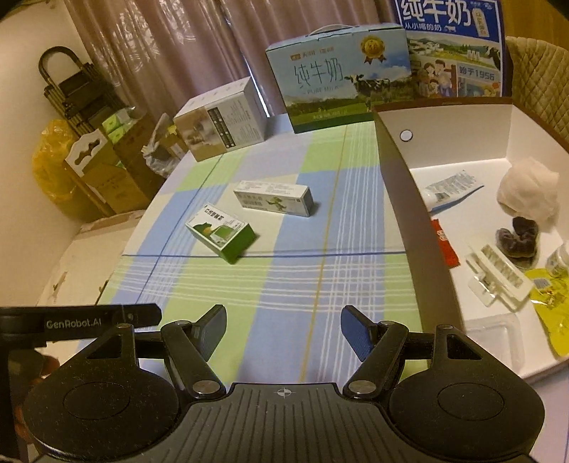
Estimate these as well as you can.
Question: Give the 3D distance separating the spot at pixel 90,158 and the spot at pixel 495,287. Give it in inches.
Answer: Best guess: 65.5 in.

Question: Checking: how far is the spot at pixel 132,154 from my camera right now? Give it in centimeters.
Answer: It's roughly 103.1 cm from the lens.

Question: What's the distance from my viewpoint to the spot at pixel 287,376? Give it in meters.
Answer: 0.243 m, roughly.

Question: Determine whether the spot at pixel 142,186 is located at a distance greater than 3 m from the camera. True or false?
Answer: false

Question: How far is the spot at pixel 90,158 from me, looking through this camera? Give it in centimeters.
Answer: Somewhere near 112.4 cm.

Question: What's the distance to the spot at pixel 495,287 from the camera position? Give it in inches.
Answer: Roughly 8.3 in from the viewpoint.

